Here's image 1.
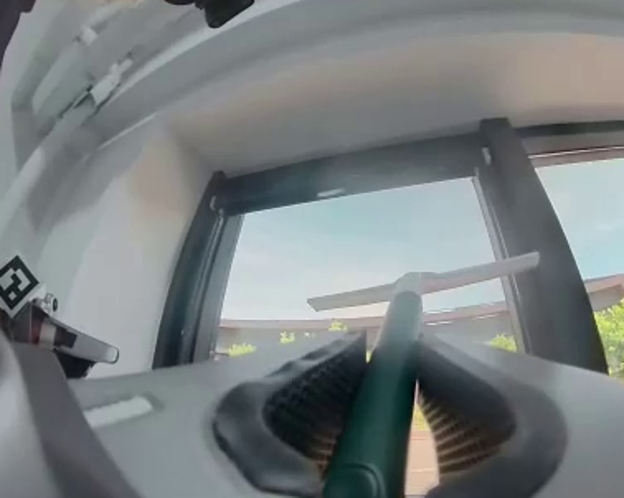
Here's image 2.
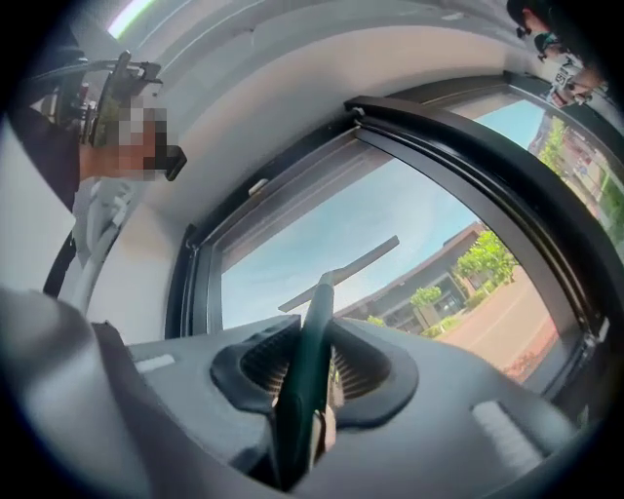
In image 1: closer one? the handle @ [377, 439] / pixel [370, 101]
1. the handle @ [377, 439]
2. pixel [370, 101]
1

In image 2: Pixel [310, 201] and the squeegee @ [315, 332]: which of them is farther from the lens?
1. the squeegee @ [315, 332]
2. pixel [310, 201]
2

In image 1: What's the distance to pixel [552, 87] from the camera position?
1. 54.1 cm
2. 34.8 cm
2

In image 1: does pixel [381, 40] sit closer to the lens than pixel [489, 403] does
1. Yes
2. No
2

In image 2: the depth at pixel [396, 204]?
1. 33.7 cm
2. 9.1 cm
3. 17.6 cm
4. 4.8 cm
1

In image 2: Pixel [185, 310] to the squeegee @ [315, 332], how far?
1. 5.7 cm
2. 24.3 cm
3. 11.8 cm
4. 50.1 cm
4

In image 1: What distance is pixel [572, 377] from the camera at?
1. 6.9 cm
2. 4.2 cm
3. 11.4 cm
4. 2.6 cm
2

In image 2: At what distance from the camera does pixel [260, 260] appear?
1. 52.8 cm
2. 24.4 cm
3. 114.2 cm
1

